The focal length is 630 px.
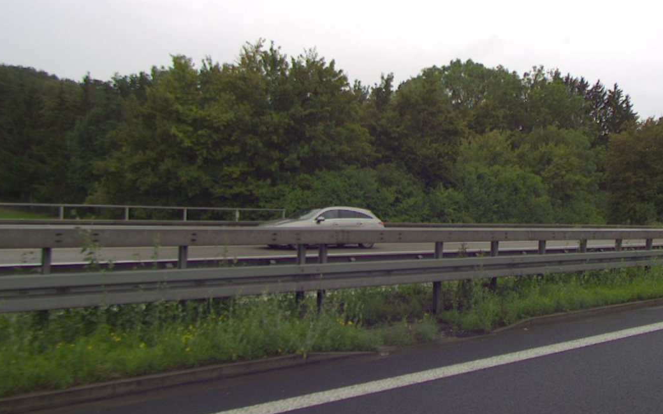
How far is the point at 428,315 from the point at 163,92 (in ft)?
73.4

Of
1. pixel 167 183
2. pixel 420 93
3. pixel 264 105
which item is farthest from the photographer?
pixel 420 93

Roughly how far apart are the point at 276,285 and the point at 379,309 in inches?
99.9

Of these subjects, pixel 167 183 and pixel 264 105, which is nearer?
pixel 167 183

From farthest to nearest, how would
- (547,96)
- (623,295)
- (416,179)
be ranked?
(547,96)
(416,179)
(623,295)

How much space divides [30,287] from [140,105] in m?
24.8

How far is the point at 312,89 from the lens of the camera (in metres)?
30.0

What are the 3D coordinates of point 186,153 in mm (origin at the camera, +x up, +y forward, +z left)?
(2524, 31650, 7026)

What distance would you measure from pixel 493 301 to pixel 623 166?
157 ft

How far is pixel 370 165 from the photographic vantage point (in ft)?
114

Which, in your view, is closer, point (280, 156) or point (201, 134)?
point (201, 134)

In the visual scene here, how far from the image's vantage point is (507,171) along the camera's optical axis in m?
37.1

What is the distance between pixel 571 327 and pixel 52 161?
3196 inches

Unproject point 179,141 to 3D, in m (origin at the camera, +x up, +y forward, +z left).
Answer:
(2.83, 29.27, 6.78)

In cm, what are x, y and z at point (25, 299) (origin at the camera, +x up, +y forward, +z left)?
(-78, 580, 268)

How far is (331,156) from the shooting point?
36.3 meters

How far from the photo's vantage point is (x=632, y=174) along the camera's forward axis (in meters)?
49.2

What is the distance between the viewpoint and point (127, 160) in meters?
28.4

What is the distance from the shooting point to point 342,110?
107 ft

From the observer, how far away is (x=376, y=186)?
3064 centimetres

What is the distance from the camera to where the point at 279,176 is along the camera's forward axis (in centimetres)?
3123

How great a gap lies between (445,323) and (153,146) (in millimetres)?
22613

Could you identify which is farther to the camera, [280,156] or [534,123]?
[534,123]
